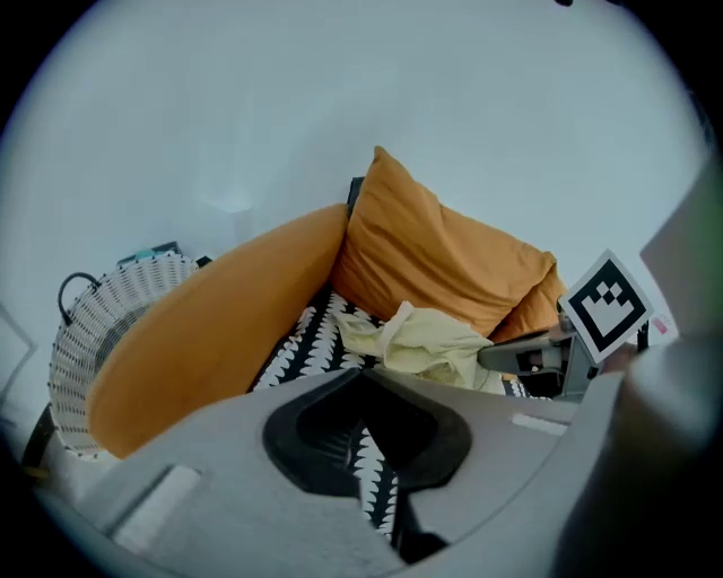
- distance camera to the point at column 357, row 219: 34.5 centimeters
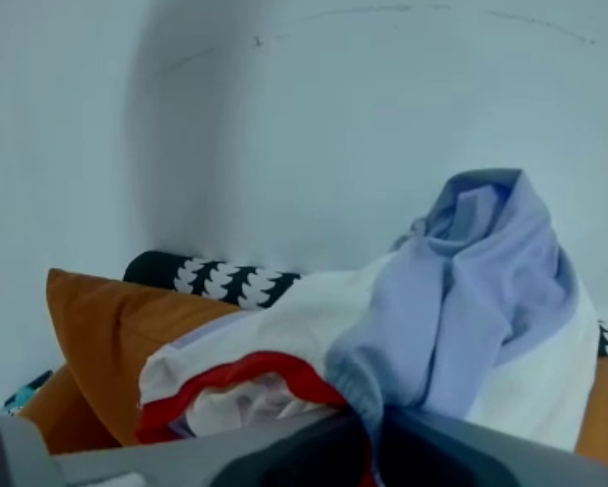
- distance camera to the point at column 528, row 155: 15.9 centimeters
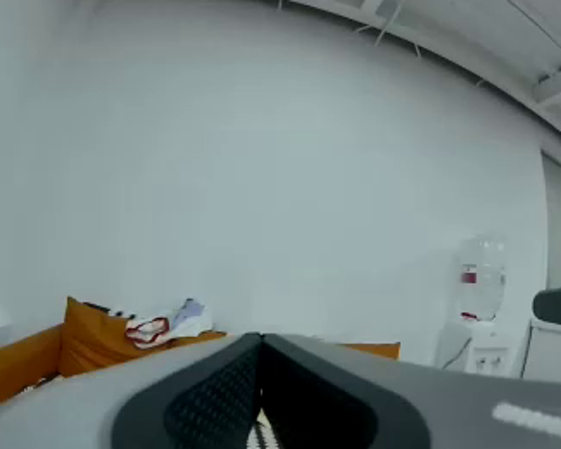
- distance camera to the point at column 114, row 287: 112.5 centimeters
